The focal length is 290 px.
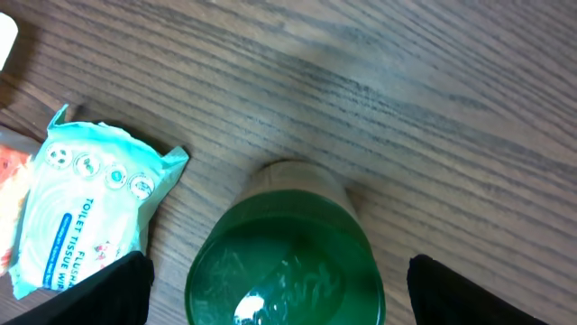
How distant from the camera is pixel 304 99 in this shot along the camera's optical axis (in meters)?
0.16

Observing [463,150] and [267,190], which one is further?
[463,150]

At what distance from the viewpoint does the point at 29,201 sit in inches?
6.07

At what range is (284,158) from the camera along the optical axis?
0.556 ft

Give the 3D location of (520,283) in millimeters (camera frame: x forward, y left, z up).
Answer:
(173, -140, -73)

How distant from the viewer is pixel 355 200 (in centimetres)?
17.1

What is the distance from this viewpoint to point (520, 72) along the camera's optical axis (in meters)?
0.15

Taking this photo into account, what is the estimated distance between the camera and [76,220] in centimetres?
15.4

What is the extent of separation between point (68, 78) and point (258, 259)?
0.16 m

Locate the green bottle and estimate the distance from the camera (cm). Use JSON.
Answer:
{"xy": [284, 263], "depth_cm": 8.9}

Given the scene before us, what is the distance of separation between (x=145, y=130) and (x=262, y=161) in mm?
72

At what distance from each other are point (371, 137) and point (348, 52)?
0.05m

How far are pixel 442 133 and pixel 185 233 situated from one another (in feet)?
0.53

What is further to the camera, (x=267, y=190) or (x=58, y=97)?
(x=58, y=97)

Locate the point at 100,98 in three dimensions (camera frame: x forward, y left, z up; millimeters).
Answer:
(171, 109, 37)

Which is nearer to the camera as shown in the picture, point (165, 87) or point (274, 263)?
point (274, 263)

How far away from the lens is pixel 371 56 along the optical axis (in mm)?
156

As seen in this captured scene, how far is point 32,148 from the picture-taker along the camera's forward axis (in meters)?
0.16
